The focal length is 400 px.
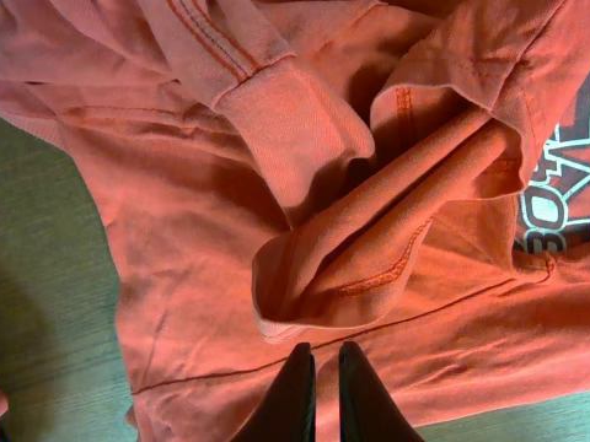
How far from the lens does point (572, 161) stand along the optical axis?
16.8 cm

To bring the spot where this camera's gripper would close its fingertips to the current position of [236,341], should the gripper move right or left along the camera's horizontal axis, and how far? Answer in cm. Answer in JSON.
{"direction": "left", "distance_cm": 3.7}

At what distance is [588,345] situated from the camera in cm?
18.3

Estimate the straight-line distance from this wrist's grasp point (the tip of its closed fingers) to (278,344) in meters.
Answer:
0.115

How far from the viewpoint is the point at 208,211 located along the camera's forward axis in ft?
0.607

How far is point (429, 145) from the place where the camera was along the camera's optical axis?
14.9cm

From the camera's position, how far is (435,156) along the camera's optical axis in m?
0.149

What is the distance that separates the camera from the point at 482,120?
14.5 cm

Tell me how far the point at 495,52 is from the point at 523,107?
2.2cm

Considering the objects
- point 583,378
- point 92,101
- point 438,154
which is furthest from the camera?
point 583,378

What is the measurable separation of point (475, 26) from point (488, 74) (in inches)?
0.74

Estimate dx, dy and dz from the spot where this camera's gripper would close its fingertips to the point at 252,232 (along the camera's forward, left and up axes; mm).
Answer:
(91, 27, 29)

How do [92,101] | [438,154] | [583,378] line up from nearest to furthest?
[438,154], [92,101], [583,378]

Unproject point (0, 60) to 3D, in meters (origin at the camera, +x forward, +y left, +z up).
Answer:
(0.163, 0.112, 0.062)

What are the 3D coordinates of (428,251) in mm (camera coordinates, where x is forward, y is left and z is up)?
(180, -62, -14)

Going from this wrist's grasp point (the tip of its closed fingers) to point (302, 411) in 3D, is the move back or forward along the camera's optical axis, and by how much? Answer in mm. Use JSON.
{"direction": "back", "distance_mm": 23}

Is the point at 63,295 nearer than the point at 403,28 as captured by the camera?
No

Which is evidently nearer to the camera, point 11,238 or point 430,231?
point 430,231

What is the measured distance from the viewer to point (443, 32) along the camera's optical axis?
14.1cm

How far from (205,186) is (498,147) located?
0.124m

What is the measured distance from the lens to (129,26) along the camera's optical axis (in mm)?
152

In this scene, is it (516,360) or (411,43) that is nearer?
(411,43)

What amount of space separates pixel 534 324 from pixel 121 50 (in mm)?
218

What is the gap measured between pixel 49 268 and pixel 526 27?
24.0 centimetres

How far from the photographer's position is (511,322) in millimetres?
188

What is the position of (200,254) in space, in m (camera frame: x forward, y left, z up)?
(0.193, 0.044, -0.016)

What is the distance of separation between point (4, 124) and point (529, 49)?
220 millimetres
